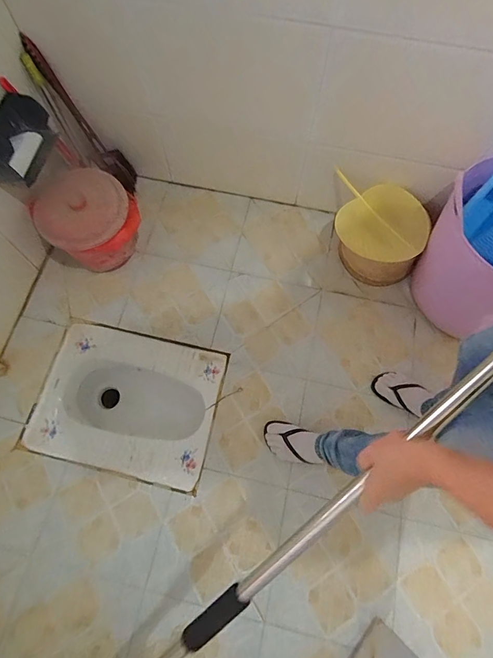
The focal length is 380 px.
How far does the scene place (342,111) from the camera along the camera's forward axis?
0.940 m

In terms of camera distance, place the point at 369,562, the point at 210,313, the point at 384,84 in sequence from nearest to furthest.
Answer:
the point at 384,84 < the point at 369,562 < the point at 210,313

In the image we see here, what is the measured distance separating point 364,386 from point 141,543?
28.24 inches

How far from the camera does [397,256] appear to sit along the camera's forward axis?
104.0 centimetres

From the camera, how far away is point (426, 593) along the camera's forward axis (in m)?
0.933

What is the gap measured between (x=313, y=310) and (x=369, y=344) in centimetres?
19.6

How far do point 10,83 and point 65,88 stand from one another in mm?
143

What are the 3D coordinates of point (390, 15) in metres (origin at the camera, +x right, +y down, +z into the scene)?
(0.280, -0.610, 0.732)

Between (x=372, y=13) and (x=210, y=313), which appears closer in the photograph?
(x=372, y=13)

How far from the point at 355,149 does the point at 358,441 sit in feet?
2.541

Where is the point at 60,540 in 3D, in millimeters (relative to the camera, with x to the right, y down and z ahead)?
(-468, 531, 960)

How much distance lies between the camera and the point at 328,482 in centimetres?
101.2

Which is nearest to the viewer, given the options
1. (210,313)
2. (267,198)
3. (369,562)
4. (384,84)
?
(384,84)

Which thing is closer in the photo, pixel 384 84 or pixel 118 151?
pixel 384 84

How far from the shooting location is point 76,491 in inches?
39.57

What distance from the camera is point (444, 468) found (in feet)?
1.314

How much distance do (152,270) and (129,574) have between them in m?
0.833

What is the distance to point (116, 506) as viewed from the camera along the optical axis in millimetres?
994

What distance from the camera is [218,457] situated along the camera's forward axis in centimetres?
103.0

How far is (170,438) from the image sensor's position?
3.508 feet

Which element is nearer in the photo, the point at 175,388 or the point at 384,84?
the point at 384,84

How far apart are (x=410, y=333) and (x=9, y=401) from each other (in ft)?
3.870

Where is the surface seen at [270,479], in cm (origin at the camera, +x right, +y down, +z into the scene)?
(6.3, 39.9, 102.1)
